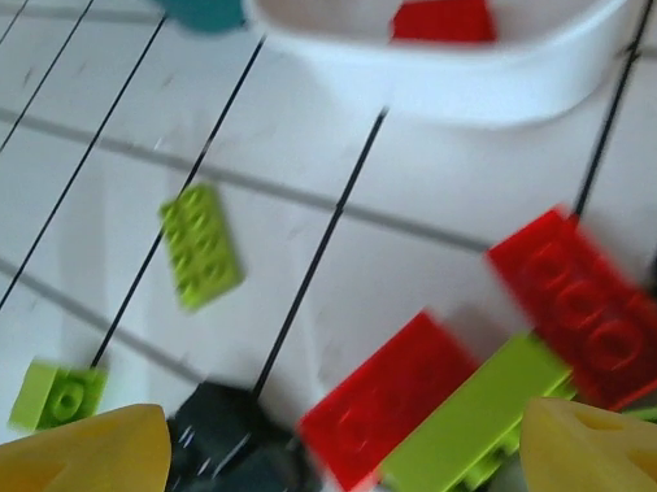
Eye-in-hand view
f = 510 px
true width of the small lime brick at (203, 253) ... 31 mm
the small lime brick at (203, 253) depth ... 251 mm
